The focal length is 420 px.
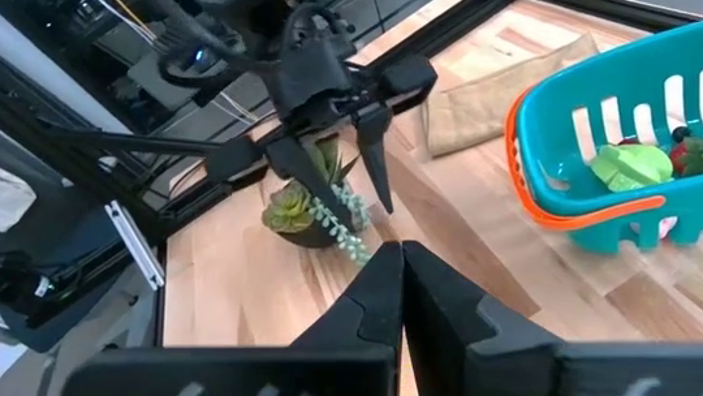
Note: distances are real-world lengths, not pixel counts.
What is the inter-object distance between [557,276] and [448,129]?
243 mm

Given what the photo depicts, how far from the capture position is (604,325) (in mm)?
320

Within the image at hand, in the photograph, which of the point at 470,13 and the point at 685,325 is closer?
the point at 685,325

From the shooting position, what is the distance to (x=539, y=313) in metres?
0.352

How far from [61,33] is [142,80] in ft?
9.028

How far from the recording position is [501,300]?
14.81 inches

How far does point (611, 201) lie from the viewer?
0.274 metres

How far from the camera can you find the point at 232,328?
0.520m

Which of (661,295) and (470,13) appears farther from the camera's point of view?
(470,13)

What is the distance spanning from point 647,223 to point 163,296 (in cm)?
60.7

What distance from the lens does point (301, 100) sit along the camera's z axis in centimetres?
30.1

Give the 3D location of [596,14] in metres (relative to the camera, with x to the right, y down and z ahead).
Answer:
(0.334, -0.249, 0.553)

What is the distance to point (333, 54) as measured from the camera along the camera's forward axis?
306mm

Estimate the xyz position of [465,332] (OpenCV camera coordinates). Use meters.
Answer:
(0.017, 0.020, 0.062)

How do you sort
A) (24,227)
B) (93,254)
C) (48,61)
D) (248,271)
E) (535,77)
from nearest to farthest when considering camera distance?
(535,77) < (248,271) < (93,254) < (24,227) < (48,61)

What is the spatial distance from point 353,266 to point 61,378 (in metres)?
2.370

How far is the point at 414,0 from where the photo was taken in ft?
9.701

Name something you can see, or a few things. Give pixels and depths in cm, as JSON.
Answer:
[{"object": "teal slotted orange-rimmed plastic basket", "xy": [565, 216], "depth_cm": 29.6}]
